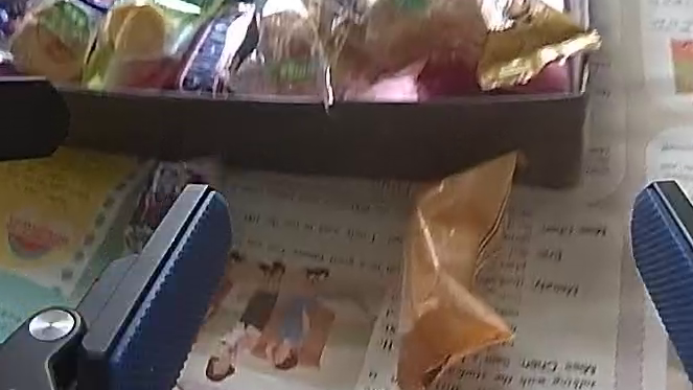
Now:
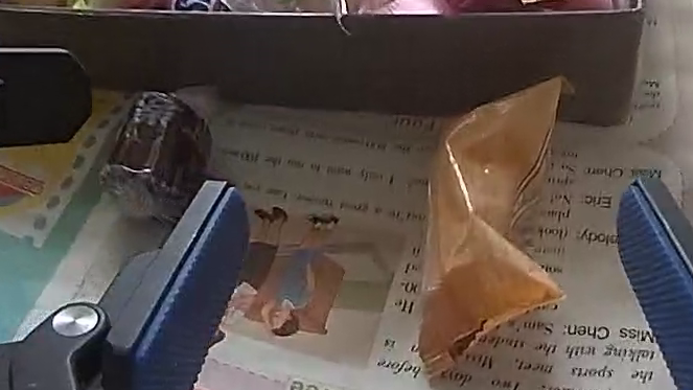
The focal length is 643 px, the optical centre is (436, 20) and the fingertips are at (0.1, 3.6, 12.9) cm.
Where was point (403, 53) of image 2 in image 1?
[383, 131]
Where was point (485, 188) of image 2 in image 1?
[451, 246]
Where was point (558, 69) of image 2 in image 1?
[515, 144]
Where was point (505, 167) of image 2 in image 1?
[468, 229]
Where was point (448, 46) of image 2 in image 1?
[421, 125]
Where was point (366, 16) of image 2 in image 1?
[350, 101]
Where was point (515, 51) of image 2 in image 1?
[478, 128]
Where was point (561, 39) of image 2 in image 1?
[518, 118]
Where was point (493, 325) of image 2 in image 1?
[457, 359]
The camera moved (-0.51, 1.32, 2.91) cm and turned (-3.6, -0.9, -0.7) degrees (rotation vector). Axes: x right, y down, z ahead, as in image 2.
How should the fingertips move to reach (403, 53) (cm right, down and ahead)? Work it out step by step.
Same point in image 1: (383, 131)
Lens distortion: small
Without the rotation = (383, 131) rotated by (3.6, 0.9, 0.7) degrees = (392, 89)
Disparity in y = 89 - 53 = 36 px
Pixels from centre = 89 - 20 = 69 px
Depth = (focal length × move down - pixels from centre × move ahead) / disparity = (643 × 1.32 - 69 × 2.91) / 36 = (848.76 - 200.79) / 36 = 647.97 / 36 = 18.0 cm
Right of the camera = (x - centre x) × depth / focal length = (403 - 436) × 18.0 / 643 = -0.9 cm
Down from the camera = (y - centre y) × depth / focal length = (53 - 20) × 18.0 / 643 = 0.9 cm
From the fingertips = (right, down, depth) - fingertips = (-0.9, 0.9, 18.0) - (0.1, 3.6, 12.9) = (-1.0, -2.7, 5.1) cm
Is that point where the fingertips would close? no
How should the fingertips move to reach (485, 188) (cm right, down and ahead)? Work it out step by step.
Same point in image 1: (451, 246)
Lens distortion: small
Without the rotation = (451, 246) rotated by (3.6, 0.9, 0.7) degrees = (458, 202)
Disparity in x = 458 - 485 = -27 px
Pixels from centre = 458 - 436 = 22 px
Depth = (focal length × move right - pixels from centre × move ahead) / disparity = (643 × (-0.51) - 22 × 2.91) / (-27) = (-327.93 - 64.02) / (-27) = -391.95 / (-27) = 14.5 cm
Right of the camera = (x - centre x) × depth / focal length = (485 - 436) × 14.5 / 643 = 1.1 cm
Down from the camera = (y - centre y) × depth / focal length = (188 - 20) × 14.5 / 643 = 3.8 cm
From the fingertips = (right, down, depth) - fingertips = (1.1, 3.8, 14.5) - (0.1, 3.6, 12.9) = (1.0, 0.2, 1.6) cm
Is that point where the fingertips would close? maybe
